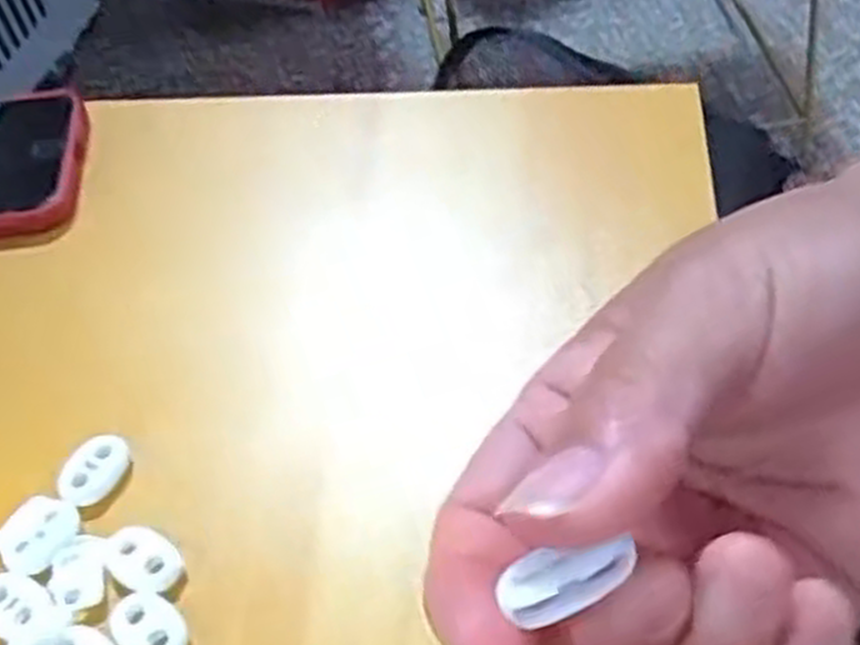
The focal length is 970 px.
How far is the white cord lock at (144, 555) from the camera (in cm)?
26.1
